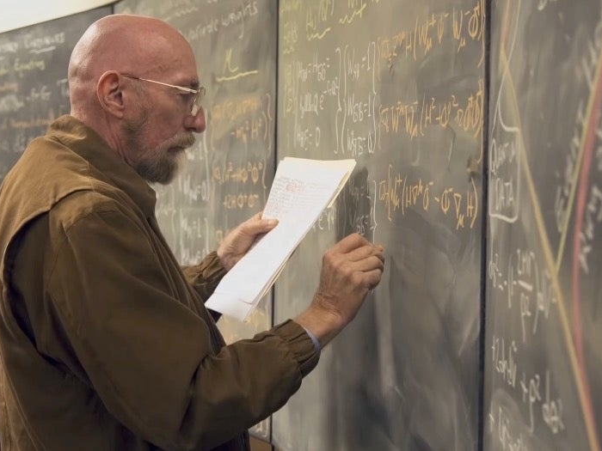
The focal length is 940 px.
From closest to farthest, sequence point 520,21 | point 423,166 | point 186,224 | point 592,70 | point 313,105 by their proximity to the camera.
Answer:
1. point 592,70
2. point 520,21
3. point 423,166
4. point 313,105
5. point 186,224

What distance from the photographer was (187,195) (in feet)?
9.84

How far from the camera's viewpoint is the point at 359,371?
6.70 ft

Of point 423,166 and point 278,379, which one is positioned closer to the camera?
point 278,379

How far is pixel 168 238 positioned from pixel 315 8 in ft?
3.78

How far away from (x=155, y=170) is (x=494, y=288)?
0.65 meters

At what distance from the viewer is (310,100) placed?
7.44 feet

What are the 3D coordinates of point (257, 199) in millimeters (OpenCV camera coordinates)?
(-118, -70, 2552)

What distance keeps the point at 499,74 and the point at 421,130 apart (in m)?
0.27

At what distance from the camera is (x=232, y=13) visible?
273 centimetres

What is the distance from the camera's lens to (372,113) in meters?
1.96

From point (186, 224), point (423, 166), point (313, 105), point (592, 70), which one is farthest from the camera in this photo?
point (186, 224)

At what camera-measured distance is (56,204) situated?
145cm

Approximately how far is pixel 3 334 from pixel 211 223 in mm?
1285

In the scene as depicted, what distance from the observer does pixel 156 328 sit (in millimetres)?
1392

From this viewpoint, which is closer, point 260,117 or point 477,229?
point 477,229

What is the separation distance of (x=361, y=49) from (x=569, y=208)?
0.88 metres

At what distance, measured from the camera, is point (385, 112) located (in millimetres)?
1910

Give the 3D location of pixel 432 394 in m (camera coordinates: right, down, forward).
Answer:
(0.24, 0.32, 1.74)

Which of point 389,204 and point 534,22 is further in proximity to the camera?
point 389,204

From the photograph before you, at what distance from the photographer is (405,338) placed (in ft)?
6.05

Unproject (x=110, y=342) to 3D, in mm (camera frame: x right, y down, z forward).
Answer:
(-278, 171, 1373)

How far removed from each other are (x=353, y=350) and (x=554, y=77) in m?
0.93
